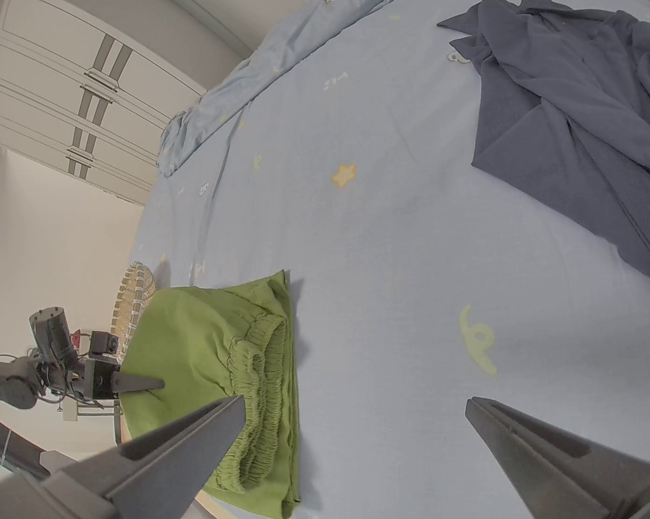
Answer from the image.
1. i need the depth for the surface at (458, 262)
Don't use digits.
One hundred seventy-four millimetres.
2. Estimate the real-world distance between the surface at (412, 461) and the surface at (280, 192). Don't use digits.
Three hundred fifty-six millimetres.
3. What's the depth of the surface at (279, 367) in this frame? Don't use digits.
Two hundred thirty-three millimetres.
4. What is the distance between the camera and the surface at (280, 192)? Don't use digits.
Three hundred fifty-three millimetres.
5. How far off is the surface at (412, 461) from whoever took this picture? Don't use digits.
One hundred forty millimetres.
